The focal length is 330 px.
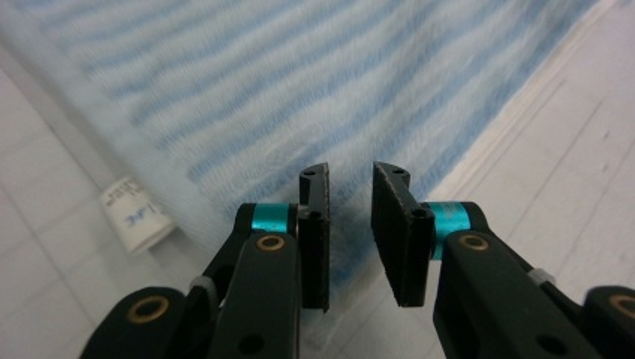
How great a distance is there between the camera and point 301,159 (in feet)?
0.42

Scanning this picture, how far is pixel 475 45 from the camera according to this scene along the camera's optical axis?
16.7cm

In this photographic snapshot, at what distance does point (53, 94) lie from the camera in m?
0.13

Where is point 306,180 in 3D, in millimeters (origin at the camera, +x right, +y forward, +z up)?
(-3, 91, 0)

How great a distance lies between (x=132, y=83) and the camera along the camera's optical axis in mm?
139

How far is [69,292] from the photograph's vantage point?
9.9 centimetres

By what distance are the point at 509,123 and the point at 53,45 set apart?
21.0 centimetres

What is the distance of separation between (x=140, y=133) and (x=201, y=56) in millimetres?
47

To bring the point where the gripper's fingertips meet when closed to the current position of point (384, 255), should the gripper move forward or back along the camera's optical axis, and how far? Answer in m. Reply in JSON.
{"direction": "back", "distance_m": 0.027}

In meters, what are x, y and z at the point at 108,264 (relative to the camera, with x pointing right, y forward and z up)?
(-0.067, 0.104, -0.027)

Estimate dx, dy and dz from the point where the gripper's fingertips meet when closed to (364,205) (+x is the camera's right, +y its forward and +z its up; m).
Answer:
(0.009, 0.007, -0.001)

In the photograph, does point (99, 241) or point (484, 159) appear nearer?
point (99, 241)

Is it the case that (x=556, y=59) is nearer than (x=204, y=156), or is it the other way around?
(x=204, y=156)

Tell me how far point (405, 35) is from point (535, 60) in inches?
2.66

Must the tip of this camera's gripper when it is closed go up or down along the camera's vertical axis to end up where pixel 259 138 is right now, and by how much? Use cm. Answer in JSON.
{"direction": "up", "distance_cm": 2.5}

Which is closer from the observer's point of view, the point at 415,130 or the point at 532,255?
the point at 532,255

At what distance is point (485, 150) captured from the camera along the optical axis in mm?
136

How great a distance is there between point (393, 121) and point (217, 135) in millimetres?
73

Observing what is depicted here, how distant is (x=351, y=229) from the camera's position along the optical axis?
114 mm

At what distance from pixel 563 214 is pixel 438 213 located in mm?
83

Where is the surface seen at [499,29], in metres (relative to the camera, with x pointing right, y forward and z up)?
(0.099, 0.174, 0.082)

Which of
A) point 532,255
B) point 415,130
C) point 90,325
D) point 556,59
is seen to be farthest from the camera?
point 556,59

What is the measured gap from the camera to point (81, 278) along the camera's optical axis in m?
0.10

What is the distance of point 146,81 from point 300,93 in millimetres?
67

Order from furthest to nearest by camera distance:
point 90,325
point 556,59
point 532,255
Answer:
point 556,59, point 532,255, point 90,325

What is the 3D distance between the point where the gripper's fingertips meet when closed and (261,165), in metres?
0.04

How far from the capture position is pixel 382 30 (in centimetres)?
16.7
